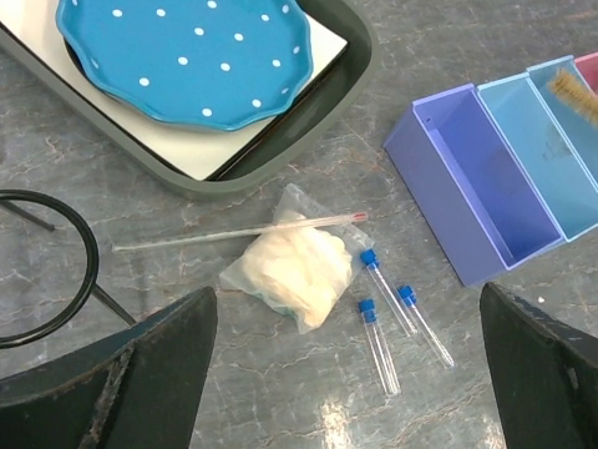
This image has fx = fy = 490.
### Suppose a camera move to centre the blue bin seen at column 574, row 200 is too large. Which side of centre will the blue bin seen at column 574, row 200 end up on, left or right?
left

### Which way does the blue bin seen at column 574, row 200 travel if it's shoved outward, away from the photo's middle, left or right?
right

